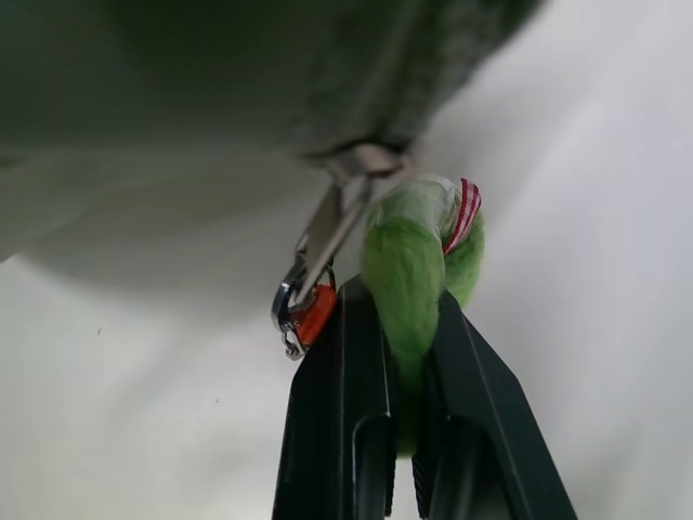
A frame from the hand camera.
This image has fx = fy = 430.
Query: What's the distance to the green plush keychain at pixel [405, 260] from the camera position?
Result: Approx. 6.8 centimetres
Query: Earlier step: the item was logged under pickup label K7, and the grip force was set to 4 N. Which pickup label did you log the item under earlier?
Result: Label K7
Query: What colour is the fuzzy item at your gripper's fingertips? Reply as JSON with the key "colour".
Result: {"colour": "green"}
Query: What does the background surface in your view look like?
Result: It is a plain, whitish surface with a few tiny dark specks.
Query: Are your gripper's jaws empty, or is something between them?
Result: Something soft and fuzzy is between the jaws.
